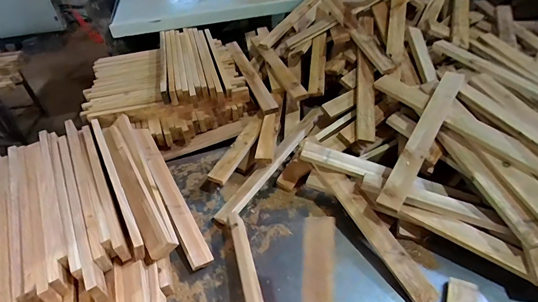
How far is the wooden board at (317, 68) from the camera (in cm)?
109.8
